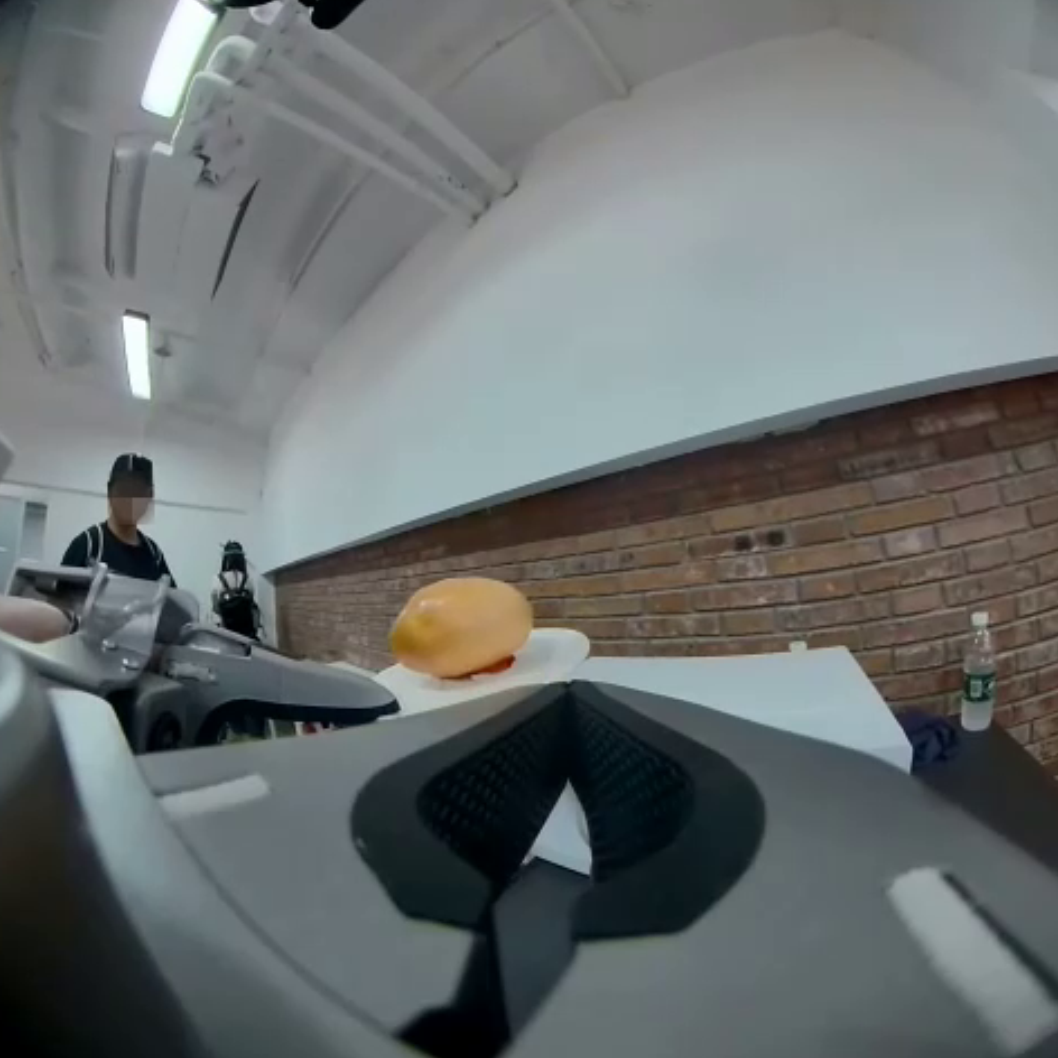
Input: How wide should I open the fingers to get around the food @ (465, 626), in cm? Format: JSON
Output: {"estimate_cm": 6.1}
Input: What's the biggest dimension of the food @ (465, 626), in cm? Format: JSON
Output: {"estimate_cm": 8.6}
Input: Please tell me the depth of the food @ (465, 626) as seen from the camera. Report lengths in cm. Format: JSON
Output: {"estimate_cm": 19.1}
